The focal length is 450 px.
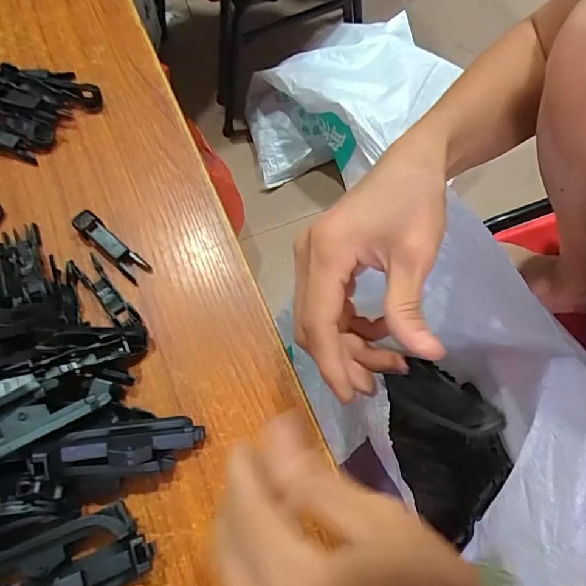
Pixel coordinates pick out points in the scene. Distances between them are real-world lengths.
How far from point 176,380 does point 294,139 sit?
828mm

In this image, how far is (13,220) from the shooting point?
0.938 ft

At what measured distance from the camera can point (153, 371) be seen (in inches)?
9.91

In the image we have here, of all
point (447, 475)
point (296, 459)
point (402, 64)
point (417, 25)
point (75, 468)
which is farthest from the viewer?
point (417, 25)

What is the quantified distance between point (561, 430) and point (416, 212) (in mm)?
236

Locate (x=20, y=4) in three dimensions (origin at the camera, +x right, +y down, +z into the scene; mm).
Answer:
(-216, -229, 361)

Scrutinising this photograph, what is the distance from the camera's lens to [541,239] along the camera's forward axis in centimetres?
49.9

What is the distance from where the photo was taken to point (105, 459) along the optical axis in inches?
8.50

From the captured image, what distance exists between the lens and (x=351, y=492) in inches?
6.29

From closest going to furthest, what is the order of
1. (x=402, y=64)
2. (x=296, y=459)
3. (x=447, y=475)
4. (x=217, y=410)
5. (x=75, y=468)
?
1. (x=296, y=459)
2. (x=75, y=468)
3. (x=217, y=410)
4. (x=447, y=475)
5. (x=402, y=64)

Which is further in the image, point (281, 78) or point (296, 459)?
point (281, 78)

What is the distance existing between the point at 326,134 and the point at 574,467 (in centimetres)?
74.8

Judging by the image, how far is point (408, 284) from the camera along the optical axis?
211 millimetres

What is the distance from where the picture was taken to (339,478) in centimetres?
16.3

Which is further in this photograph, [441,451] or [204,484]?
[441,451]

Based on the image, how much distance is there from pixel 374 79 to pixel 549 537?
0.78 meters

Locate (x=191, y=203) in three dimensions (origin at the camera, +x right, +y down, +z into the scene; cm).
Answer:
(-6.5, -5.8, 29.2)

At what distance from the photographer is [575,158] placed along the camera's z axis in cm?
23.0

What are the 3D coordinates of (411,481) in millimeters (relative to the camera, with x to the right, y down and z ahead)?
(124, 197, 475)

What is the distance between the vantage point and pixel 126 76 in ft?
1.10

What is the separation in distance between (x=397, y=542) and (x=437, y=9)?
1.48 meters

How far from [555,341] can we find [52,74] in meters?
0.44

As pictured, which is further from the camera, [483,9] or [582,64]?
[483,9]
